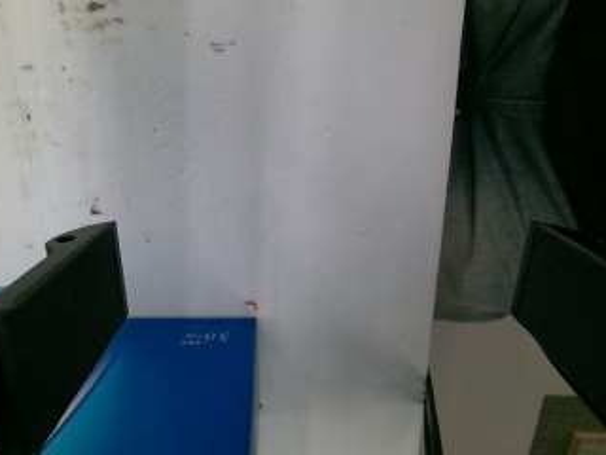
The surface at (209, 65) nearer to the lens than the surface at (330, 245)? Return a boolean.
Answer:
true
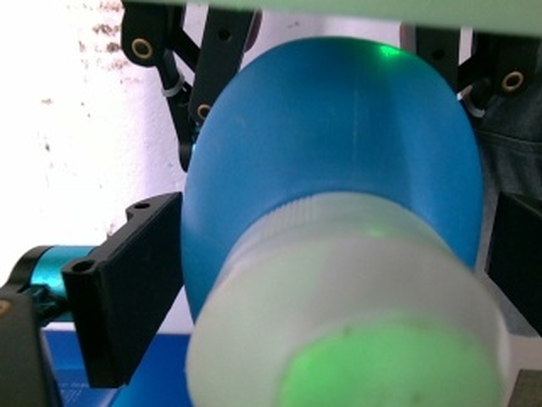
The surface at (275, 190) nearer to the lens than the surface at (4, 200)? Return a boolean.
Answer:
true
